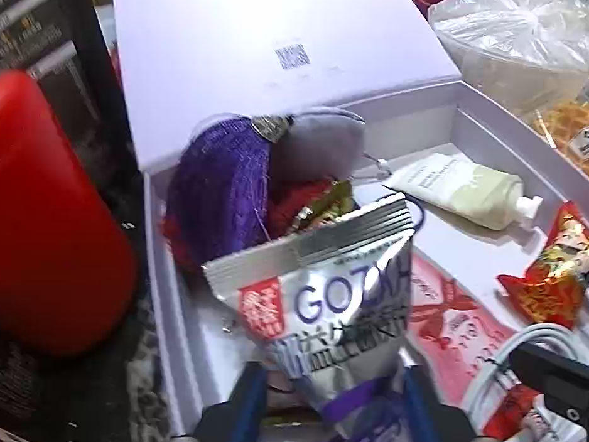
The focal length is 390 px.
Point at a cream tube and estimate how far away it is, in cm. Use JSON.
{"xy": [490, 198], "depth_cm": 21.1}
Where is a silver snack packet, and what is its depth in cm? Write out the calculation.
Pixel: (323, 297)
Opposite edges: (303, 232), (367, 404)
Span in pixels = sqrt((367 - 303)**2 + (404 - 232)**2) = 184 px
Real span ~ 5.4 cm
Distance from the camera = focal length * real span / span in pixels = 390 * 5.4 / 184 = 11.4 cm
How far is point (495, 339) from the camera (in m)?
0.171
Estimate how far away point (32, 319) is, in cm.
15.9
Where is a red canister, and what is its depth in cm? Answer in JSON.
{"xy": [54, 243], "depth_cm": 15.4}
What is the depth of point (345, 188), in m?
0.166
